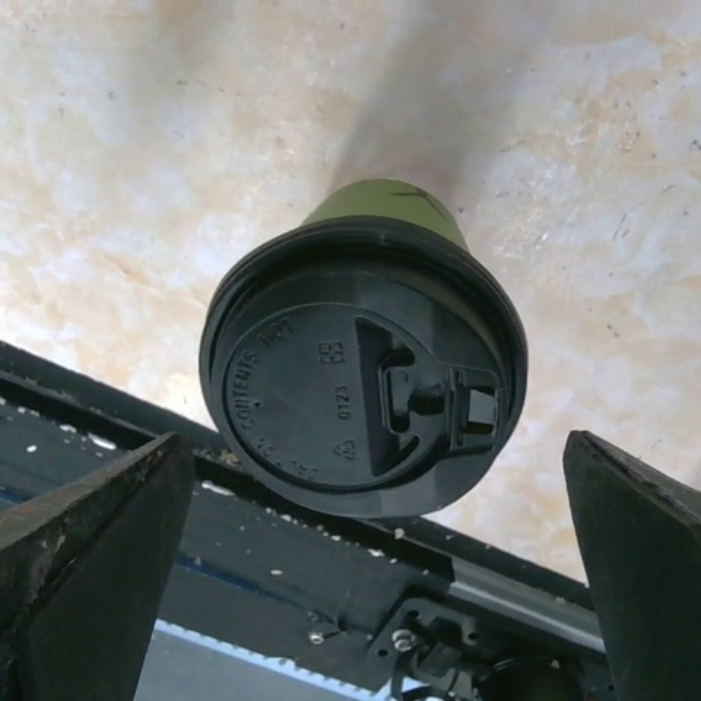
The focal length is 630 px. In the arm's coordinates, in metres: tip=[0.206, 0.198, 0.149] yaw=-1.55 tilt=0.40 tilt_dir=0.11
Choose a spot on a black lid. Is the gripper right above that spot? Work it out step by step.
Black lid: at (365, 346)
Where the gripper would land: (382, 399)
Gap right in the picture: about -0.004 m
Gap up in the picture: about 0.016 m
Picture right, in the arm's axes = (cos(yaw), sin(yaw)) = (cos(-1.55), sin(-1.55)) = (0.021, -1.000)
Picture up, in the arm's axes = (-sin(yaw), cos(yaw)) = (1.000, 0.021)
Move = gap right * picture right + gap up * picture up = -0.004 * (0.021, -1.000) + 0.016 * (1.000, 0.021) = (0.016, 0.004) m
Goal = tip + move = (0.206, 0.198) + (0.016, 0.004) = (0.222, 0.202) m
Distance to move = sqrt(0.016^2 + 0.004^2) = 0.016 m
Lined up (within 0.02 m)? 0.016 < 0.02, so yes
